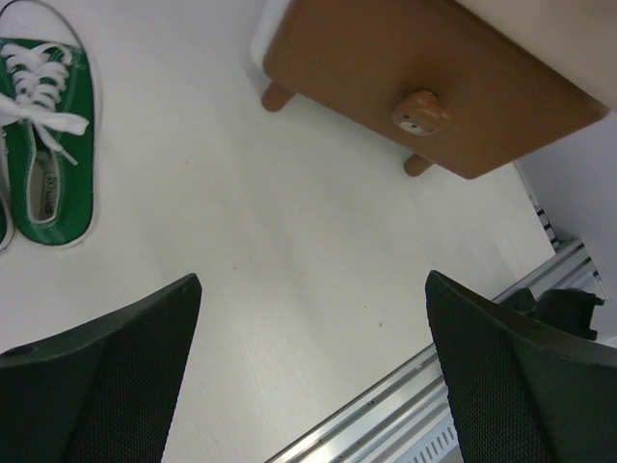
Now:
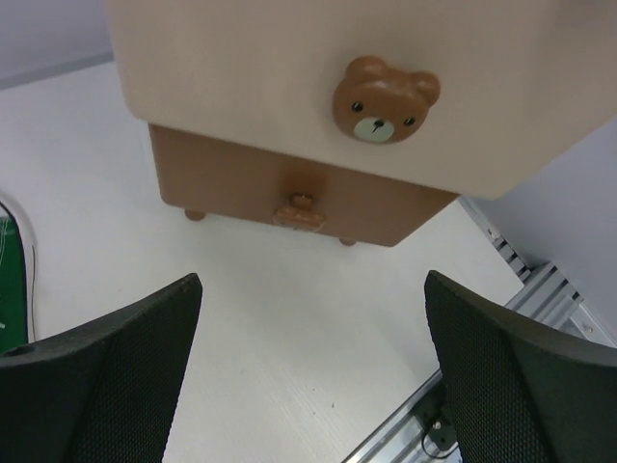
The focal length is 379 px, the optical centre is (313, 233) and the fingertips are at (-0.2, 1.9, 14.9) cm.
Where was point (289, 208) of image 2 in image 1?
[421, 99]
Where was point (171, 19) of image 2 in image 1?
out of view
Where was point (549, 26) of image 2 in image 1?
out of view
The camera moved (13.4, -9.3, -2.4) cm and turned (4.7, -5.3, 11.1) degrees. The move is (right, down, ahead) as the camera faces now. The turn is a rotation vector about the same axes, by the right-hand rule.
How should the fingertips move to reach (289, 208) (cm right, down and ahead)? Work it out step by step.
Match in image 1: (421, 99)
Lens distortion: small
Without the rotation = (421, 99) rotated by (-4.7, 5.3, -11.1) degrees = (431, 108)
Shift in x = 431 − 289 = 142 px
Pixels from centre = 431 − 313 = 118 px
Depth = (focal length × move right − pixels from centre × move ahead) ÷ shift = (379 × 13.4 − 118 × (-2.4)) ÷ 142 = (5078.6 − (-283.2)) ÷ 142 = 5361.8 ÷ 142 = 37.8 cm
Right of the camera = (x − centre x) × depth ÷ focal length = (289 − 313) × 37.8 ÷ 379 = -2.4 cm
Down from the camera = (y − centre y) × depth ÷ focal length = (208 − 233) × 37.8 ÷ 379 = -2.5 cm
From the fingertips = (right, down, depth) − fingertips = (-2.4, -2.5, 37.8) − (-0.2, 1.9, 14.9) = (-2.2, -4.4, 22.9) cm
Would closing now pinch that exact spot? no
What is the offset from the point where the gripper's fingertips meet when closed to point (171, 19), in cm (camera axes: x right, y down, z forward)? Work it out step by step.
Match in image 1: out of view, so can't triangulate
Depth ≈ 19.6 cm
Right of the camera ≈ -7.5 cm
Down from the camera ≈ -11.2 cm
From the fingertips = (right, down, depth) − fingertips = (-7.5, -11.2, 19.6) − (-0.2, 1.9, 14.9) = (-7.3, -13.1, 4.7) cm
Would closing now pinch that exact spot? no
